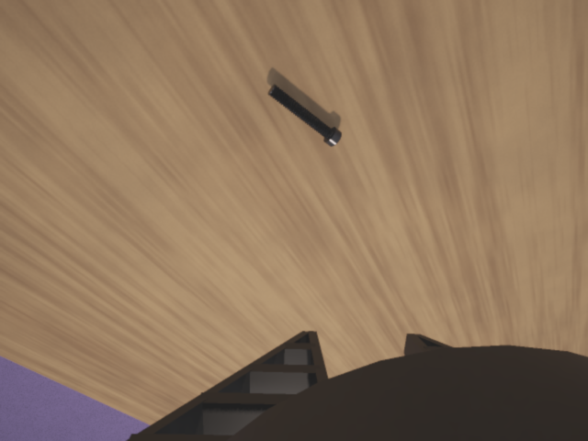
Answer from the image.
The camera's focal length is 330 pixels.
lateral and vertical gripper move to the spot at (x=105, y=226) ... 5.0 in left, 0.0 in up
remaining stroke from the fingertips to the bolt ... 3.6 in
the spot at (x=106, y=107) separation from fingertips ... 6.0 in
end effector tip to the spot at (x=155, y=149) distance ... 5.4 in
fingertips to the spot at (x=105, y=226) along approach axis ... 4.3 in
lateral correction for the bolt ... 0.4 in left
